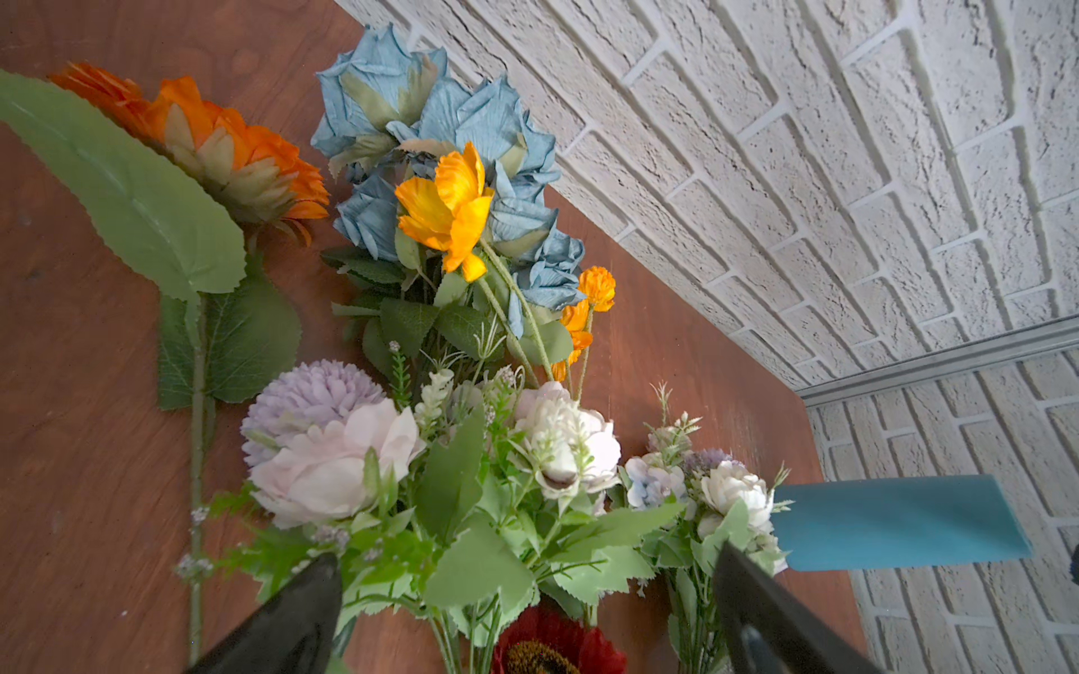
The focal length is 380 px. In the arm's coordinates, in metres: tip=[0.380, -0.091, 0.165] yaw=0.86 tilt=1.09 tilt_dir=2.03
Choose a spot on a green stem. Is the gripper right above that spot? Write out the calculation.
Green stem: at (492, 256)
Spot straight below the gripper: (445, 571)
Error right in the picture: about 0.022 m
Error up in the picture: about 0.148 m
Picture right, in the arm's axes = (cos(yaw), sin(yaw)) = (cos(0.86), sin(0.86)) = (0.652, 0.758)
Picture up, in the arm's axes = (-sin(yaw), cos(yaw)) = (-0.758, 0.652)
Move = error right * picture right + error up * picture up = 0.022 * (0.652, 0.758) + 0.148 * (-0.758, 0.652) = (-0.098, 0.113) m
Target = tip + move = (0.380, -0.091) + (-0.098, 0.113) = (0.282, 0.022) m
Length of the move = sqrt((-0.098)^2 + 0.113^2) = 0.150 m
Lined up (within 0.02 m)? 0.150 >= 0.02, so no
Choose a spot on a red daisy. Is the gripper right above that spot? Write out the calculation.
Red daisy: at (545, 642)
Spot straight below the gripper: (445, 571)
Error right in the picture: about 0.121 m
Error up in the picture: about -0.038 m
Picture right, in the arm's axes = (cos(yaw), sin(yaw)) = (cos(0.86), sin(0.86)) = (0.652, 0.758)
Picture up, in the arm's axes = (-sin(yaw), cos(yaw)) = (-0.758, 0.652)
Move = error right * picture right + error up * picture up = 0.121 * (0.652, 0.758) + (-0.038) * (-0.758, 0.652) = (0.108, 0.067) m
Target = tip + move = (0.380, -0.091) + (0.108, 0.067) = (0.488, -0.024) m
Length of the move = sqrt(0.108^2 + 0.067^2) = 0.127 m
Lined up (within 0.02 m)? 0.127 >= 0.02, so no
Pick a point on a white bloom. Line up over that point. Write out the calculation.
White bloom: at (309, 483)
Spot straight below the gripper: (445, 571)
Error right in the picture: about -0.043 m
Error up in the picture: about 0.025 m
Picture right, in the arm's axes = (cos(yaw), sin(yaw)) = (cos(0.86), sin(0.86)) = (0.652, 0.758)
Picture up, in the arm's axes = (-sin(yaw), cos(yaw)) = (-0.758, 0.652)
Move = error right * picture right + error up * picture up = -0.043 * (0.652, 0.758) + 0.025 * (-0.758, 0.652) = (-0.047, -0.016) m
Target = tip + move = (0.380, -0.091) + (-0.047, -0.016) = (0.333, -0.107) m
Length of the move = sqrt((-0.047)^2 + (-0.016)^2) = 0.050 m
Lined up before the move (within 0.02 m)? 0.050 >= 0.02, so no
